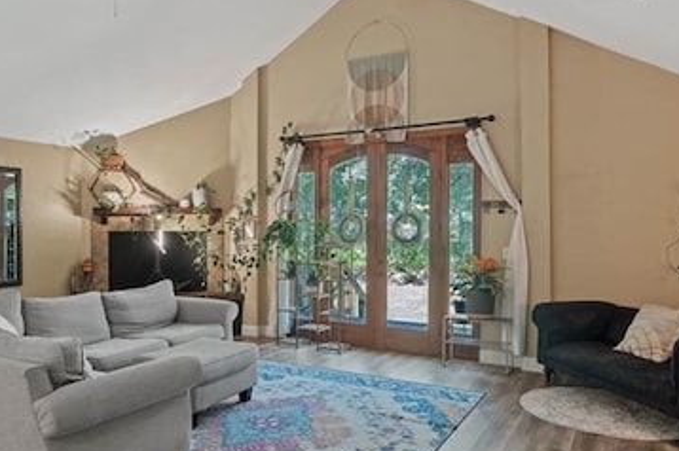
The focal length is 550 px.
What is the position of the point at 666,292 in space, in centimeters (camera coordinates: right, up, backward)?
(280, -59, -498)

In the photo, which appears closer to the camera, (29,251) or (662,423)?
(662,423)

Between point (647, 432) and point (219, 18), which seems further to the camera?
point (219, 18)

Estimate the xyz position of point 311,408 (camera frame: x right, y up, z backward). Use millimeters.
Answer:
(-220, -1377, -4071)

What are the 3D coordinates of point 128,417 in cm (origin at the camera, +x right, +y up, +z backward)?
(-106, -96, -263)

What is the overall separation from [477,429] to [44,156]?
601 centimetres

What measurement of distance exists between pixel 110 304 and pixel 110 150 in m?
3.01

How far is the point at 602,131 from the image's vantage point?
526cm

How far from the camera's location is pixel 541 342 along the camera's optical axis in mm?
4881

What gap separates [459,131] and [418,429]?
3.29m

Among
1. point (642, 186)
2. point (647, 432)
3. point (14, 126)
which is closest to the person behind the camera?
point (647, 432)

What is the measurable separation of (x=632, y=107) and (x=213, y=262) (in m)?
4.91

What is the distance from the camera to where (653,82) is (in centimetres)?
505

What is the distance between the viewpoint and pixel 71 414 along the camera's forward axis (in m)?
2.24

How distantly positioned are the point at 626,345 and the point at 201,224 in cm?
492

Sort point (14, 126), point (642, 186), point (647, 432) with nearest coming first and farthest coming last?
point (647, 432)
point (642, 186)
point (14, 126)

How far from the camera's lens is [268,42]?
657 centimetres

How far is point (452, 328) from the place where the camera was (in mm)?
5875

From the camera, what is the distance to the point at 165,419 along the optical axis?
2870mm

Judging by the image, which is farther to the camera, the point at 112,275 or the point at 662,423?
the point at 112,275

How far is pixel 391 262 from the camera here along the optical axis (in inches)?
246

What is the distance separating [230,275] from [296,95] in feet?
8.02

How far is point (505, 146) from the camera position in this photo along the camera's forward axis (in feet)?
18.5
